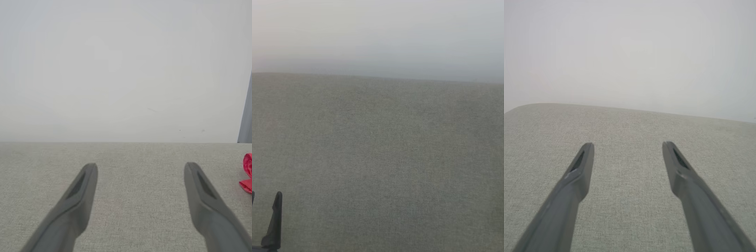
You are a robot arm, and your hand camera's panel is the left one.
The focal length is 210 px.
Work out which of point (213,173) and point (214,102) is closer to the camera.

Point (213,173).

How far apart, point to point, are point (251,92) and point (214,102), in mm? Roughly is fine.

Close to 101 mm.

Report the depth value at point (122,82). Report lengths in mm. Roughly is fine.

I'd say 601 mm.

How far is point (212,93) away from point (213,173), in mm? Roughly is fine.

~313 mm

camera to point (251,92) distance pls
Report lengths in mm. Roughly is fine.

The depth is 577 mm.

Based on this photo, what's the distance between point (122,82) and point (176,121), in mm? Roughly is fine.

194 mm

